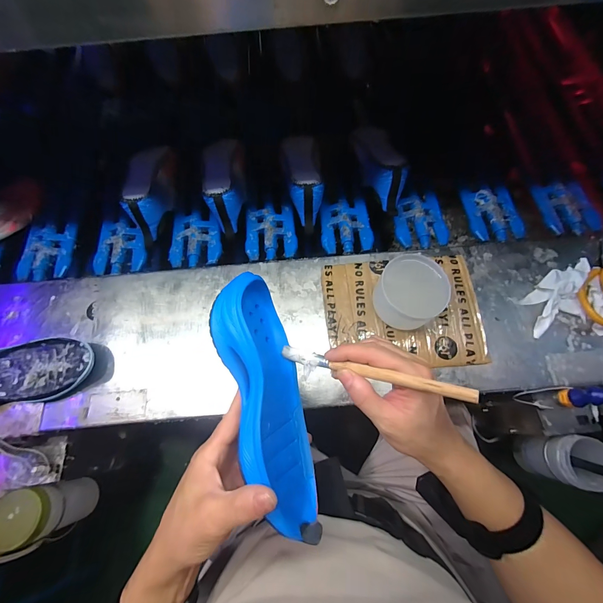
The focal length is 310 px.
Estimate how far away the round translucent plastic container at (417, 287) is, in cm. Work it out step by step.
Endpoints: (372, 293), (451, 293)
True size ≈ 11.2 cm
Apparent size = 451 - 372 = 79 px
Depth = focal length · true size / apparent size = 310 · 11.2 / 79 = 43.9 cm
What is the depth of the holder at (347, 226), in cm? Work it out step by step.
Endpoints: (345, 198), (345, 254)
True size ≈ 10.5 cm
Apparent size = 254 - 198 = 56 px
Depth = focal length · true size / apparent size = 310 · 10.5 / 56 = 58.1 cm
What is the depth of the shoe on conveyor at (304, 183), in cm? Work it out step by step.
Endpoints: (293, 136), (311, 231)
True size ≈ 18.1 cm
Apparent size = √((311 - 293)² + (231 - 136)²) = 97 px
Depth = focal length · true size / apparent size = 310 · 18.1 / 97 = 57.8 cm
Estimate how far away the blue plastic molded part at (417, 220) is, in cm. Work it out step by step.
Endpoints: (427, 192), (426, 249)
True size ≈ 10.8 cm
Apparent size = √((427 - 426)² + (249 - 192)²) = 57 px
Depth = focal length · true size / apparent size = 310 · 10.8 / 57 = 58.7 cm
